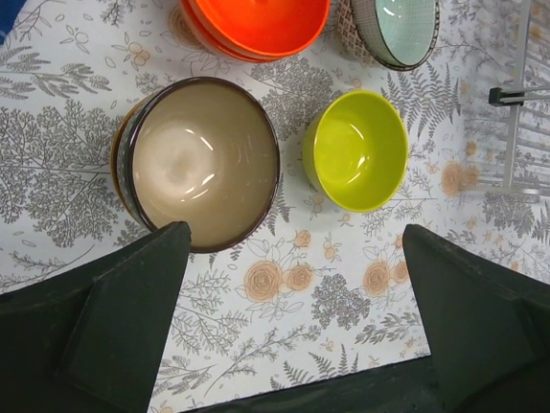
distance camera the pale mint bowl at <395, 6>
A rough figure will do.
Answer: 369 millimeters
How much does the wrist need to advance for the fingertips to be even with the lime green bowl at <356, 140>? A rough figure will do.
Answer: 211 millimeters
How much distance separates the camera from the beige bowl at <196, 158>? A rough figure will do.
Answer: 291 millimeters
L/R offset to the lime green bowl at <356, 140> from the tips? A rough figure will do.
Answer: Right by 61 millimeters
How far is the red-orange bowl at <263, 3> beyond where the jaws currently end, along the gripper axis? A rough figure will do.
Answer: 212 millimeters
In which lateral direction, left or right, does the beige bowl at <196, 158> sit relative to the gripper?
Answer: Left
